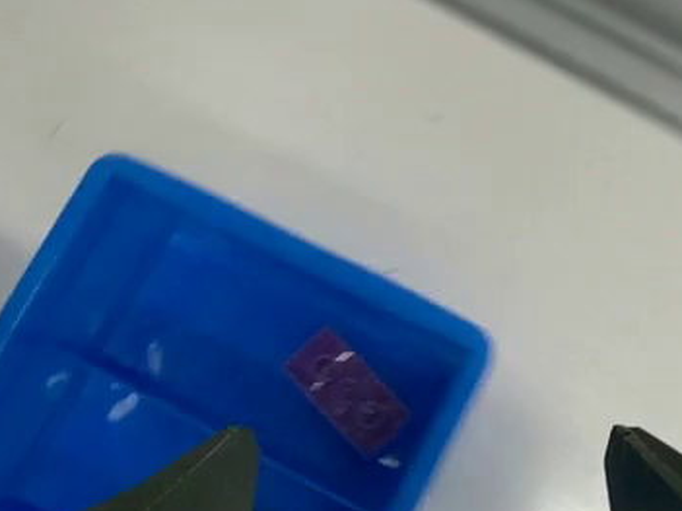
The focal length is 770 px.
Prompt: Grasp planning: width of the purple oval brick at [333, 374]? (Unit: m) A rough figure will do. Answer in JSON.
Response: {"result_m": 0.03}

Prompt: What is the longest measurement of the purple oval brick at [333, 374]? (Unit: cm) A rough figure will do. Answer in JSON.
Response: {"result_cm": 6}

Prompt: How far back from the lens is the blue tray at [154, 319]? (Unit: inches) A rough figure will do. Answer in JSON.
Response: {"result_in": 16}

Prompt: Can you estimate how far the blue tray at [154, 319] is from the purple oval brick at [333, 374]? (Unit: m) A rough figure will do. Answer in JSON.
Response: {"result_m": 0.11}

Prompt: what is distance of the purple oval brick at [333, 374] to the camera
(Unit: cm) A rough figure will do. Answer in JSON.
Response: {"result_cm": 38}

